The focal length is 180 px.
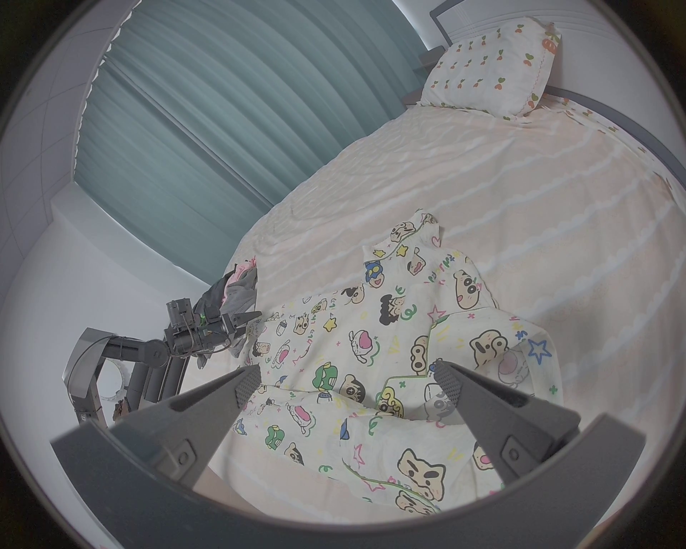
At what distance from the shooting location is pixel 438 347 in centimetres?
18.1

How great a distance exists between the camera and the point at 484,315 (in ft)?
0.544

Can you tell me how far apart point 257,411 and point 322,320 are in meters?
0.222

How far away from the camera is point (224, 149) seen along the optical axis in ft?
3.653

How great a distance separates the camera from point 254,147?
1.150 m

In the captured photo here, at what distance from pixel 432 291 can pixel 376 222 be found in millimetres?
229

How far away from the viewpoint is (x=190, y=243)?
1.731 meters

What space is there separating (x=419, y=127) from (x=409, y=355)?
762 mm

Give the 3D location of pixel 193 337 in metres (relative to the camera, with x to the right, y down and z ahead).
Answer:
(-0.313, 0.132, 0.311)

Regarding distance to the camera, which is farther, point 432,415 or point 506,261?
point 506,261

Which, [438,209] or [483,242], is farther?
[438,209]

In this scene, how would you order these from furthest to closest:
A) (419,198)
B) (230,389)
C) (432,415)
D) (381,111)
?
(381,111)
(419,198)
(432,415)
(230,389)

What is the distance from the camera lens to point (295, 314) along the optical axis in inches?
15.00

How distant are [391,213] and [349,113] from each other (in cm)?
118.2

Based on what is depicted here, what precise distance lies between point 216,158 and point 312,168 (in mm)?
797

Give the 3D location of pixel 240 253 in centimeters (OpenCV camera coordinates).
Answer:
(-68.8, -14.2, 115.3)

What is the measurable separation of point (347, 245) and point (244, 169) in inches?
55.30

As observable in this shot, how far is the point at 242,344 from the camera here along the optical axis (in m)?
0.490

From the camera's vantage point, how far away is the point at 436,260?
0.741 ft

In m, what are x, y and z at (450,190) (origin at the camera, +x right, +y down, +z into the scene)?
(0.207, -0.162, 0.308)

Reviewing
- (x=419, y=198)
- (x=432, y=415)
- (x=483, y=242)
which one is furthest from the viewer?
(x=419, y=198)

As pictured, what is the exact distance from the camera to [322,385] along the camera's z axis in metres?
0.261

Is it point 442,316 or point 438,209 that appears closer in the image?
point 442,316
